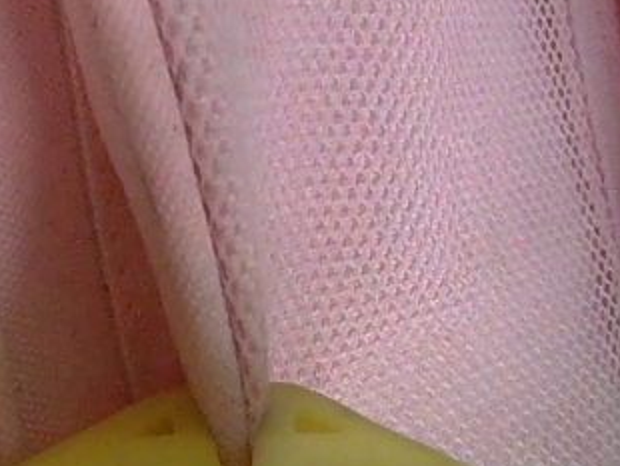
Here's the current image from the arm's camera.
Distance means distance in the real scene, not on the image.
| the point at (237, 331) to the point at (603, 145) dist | 8.3 cm |
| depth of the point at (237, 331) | 7.8 cm |
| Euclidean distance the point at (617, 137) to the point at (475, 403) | 5.5 cm |
